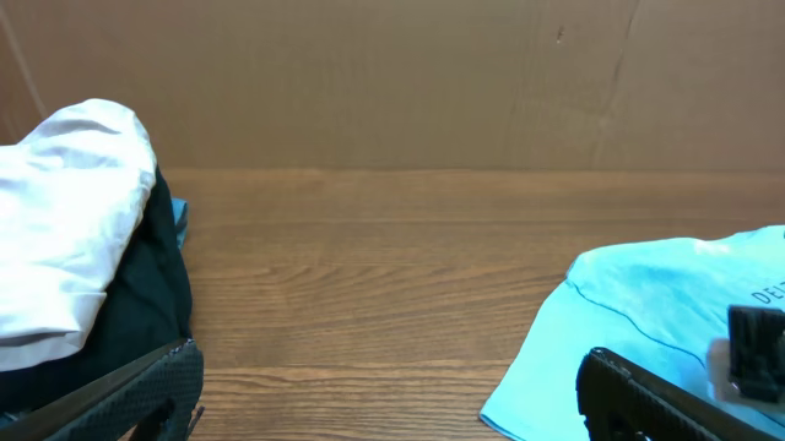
Operator: Give the lateral move that would center the gripper on the blue cloth near <647, 293>.
Options: 22.7 centimetres to the left | 22.7 centimetres to the right
Robot: 22.7 centimetres to the right
Operator: Estimate depth: the blue cloth near <647, 293>.
Options: 35.5 centimetres | 61.6 centimetres
Robot: 35.5 centimetres
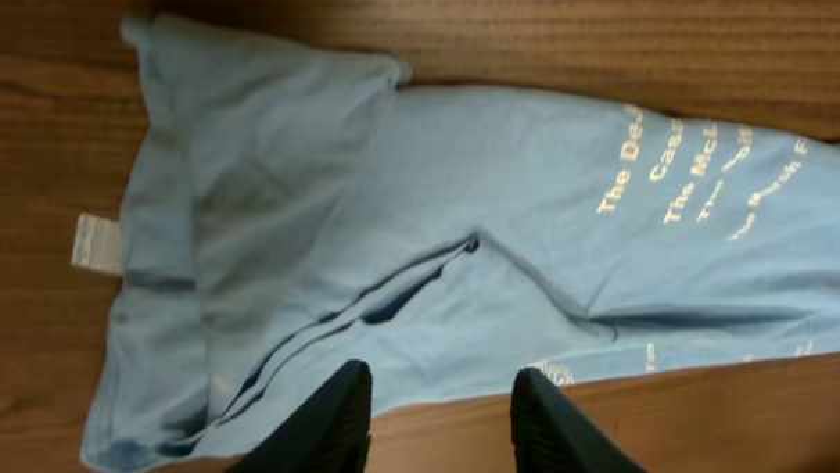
Operator: Give the lateral move that would center the gripper on the blue cloth near <458, 235>. Answer in centimetres.
Robot: 0.6 centimetres to the right
Operator: Estimate depth: the blue cloth near <458, 235>.
Options: 5.5 centimetres | 10.6 centimetres | 20.3 centimetres | 2.9 centimetres
Robot: 20.3 centimetres
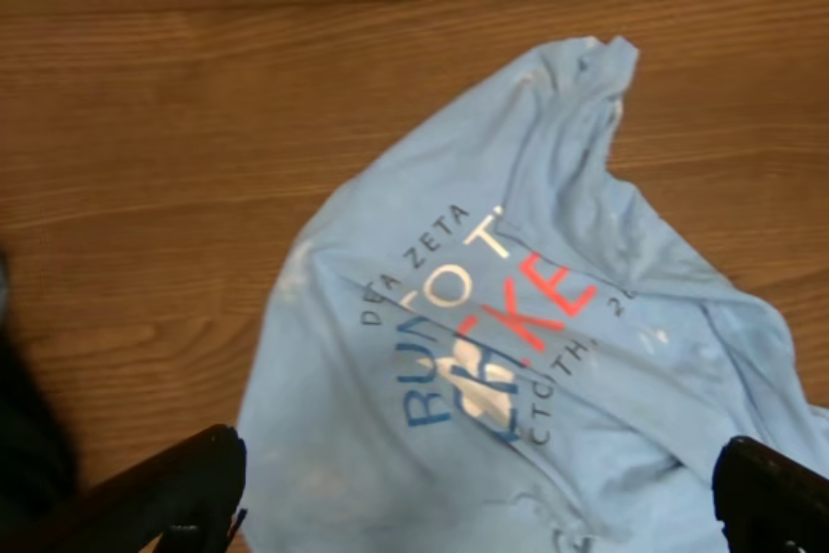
Operator: Give the lateral move that would center the gripper on the T-shirt near <518, 366>.
Options: 2.5 centimetres to the left | 2.5 centimetres to the right
Robot: 2.5 centimetres to the right
Operator: Estimate depth: the T-shirt near <518, 366>.
Options: 110.4 centimetres | 37.0 centimetres | 190.7 centimetres | 63.9 centimetres
Robot: 37.0 centimetres
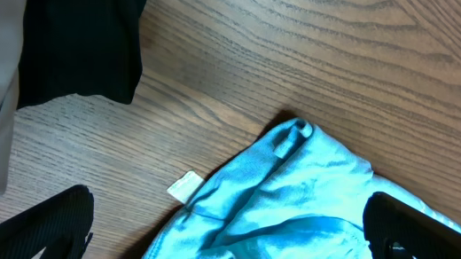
Operator: Give the lateral move that would center the gripper on the blue cloth near <276, 208>.
Options: 3.5 centimetres to the right | 3.5 centimetres to the left
Robot: 3.5 centimetres to the right
Operator: Estimate depth: the blue cloth near <276, 208>.
Options: 12.3 centimetres | 21.5 centimetres
Robot: 21.5 centimetres
